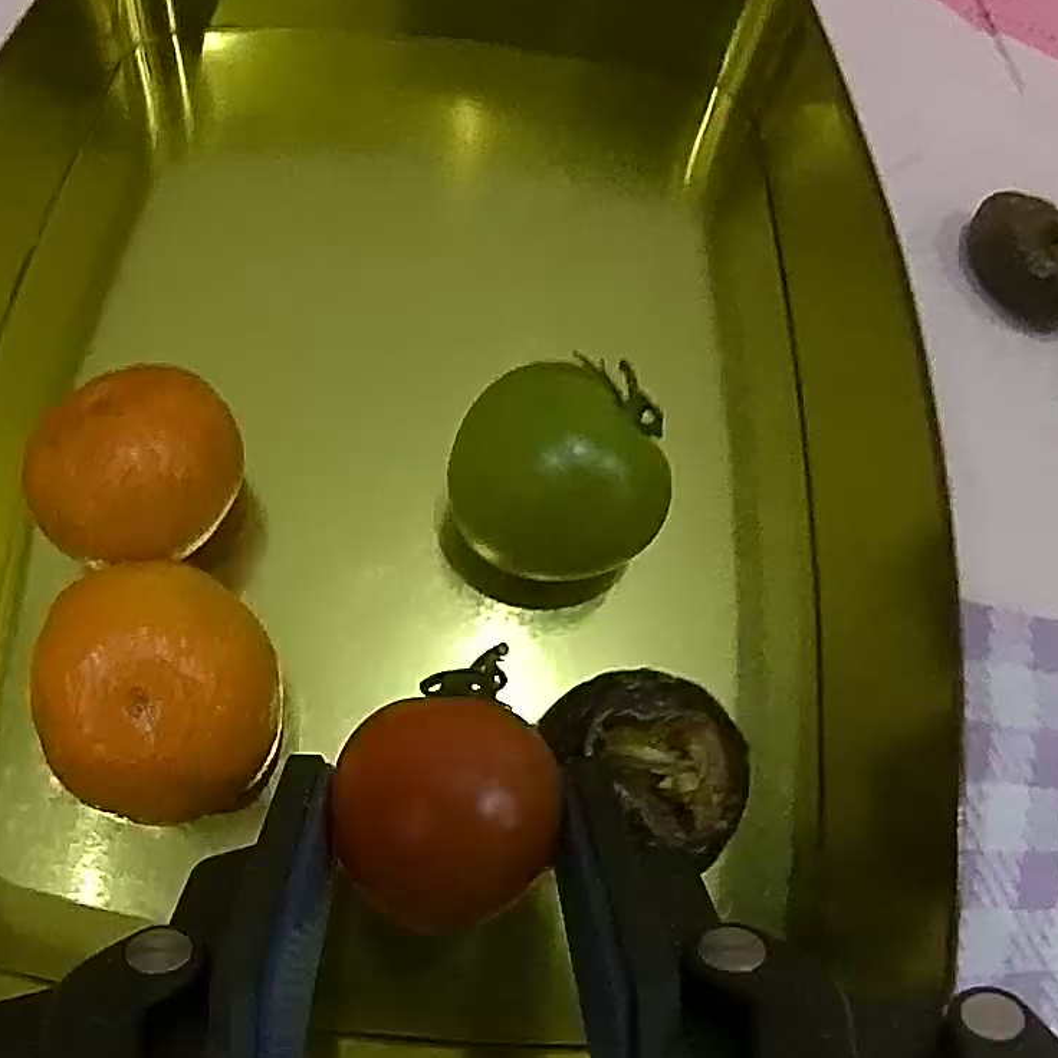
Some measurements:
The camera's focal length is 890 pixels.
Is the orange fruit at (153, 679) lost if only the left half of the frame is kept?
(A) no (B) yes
A
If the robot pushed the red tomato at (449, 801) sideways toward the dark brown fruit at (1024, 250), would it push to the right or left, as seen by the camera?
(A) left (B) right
B
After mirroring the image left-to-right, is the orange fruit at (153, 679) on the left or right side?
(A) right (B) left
A
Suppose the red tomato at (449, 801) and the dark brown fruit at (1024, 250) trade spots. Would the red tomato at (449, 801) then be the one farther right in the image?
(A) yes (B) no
A
